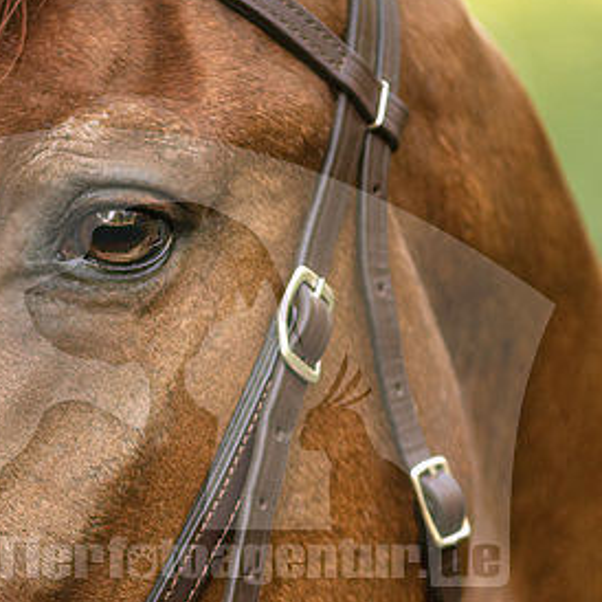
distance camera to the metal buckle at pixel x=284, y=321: 54.1cm
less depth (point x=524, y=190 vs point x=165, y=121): point x=165, y=121
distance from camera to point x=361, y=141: 56.5cm
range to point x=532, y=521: 63.3cm
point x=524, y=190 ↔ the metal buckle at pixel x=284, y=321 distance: 14.3cm
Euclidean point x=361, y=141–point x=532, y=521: 17.6cm
